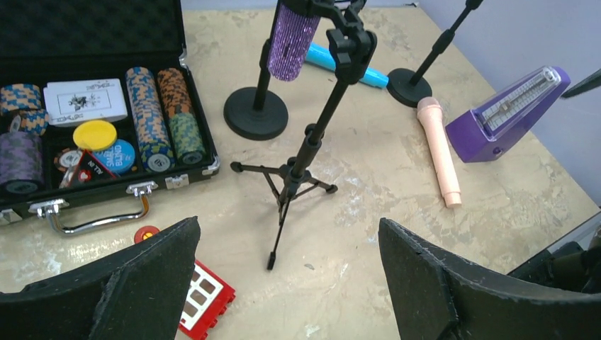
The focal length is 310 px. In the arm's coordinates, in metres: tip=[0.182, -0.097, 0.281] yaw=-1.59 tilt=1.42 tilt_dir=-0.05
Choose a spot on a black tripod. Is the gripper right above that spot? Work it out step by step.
Black tripod: pixel (354, 42)
Going straight down, the gripper lands at: (239, 309)
Offset right in the picture ≈ 0.037 m
Offset up in the picture ≈ 0.133 m
Picture right, in the arm's axes = (cos(yaw), sin(yaw)) = (cos(-1.59), sin(-1.59)) = (-0.019, -1.000)
Picture up, in the arm's axes = (-sin(yaw), cos(yaw)) = (1.000, -0.019)
Move = offset right × picture right + offset up × picture up = 0.037 × (-0.019, -1.000) + 0.133 × (1.000, -0.019) = (0.132, -0.040) m
Goal = tip + move = (0.182, -0.097) + (0.132, -0.040) = (0.314, -0.137) m
Distance to move = √(0.132² + (-0.040)²) = 0.138 m
Lined up (within 0.02 m)? 0.138 ≥ 0.02, so no
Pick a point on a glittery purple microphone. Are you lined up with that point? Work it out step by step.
Glittery purple microphone: pixel (295, 26)
Going straight down, the gripper lands at: (239, 309)
Offset right in the picture ≈ 0.003 m
Offset up in the picture ≈ 0.196 m
Picture right, in the arm's axes = (cos(yaw), sin(yaw)) = (cos(-1.59), sin(-1.59)) = (-0.019, -1.000)
Picture up, in the arm's axes = (-sin(yaw), cos(yaw)) = (1.000, -0.019)
Move = offset right × picture right + offset up × picture up = 0.003 × (-0.019, -1.000) + 0.196 × (1.000, -0.019) = (0.196, -0.007) m
Goal = tip + move = (0.182, -0.097) + (0.196, -0.007) = (0.378, -0.104) m
Distance to move = √(0.196² + (-0.007)²) = 0.196 m
Lined up (within 0.02 m)? 0.196 ≥ 0.02, so no
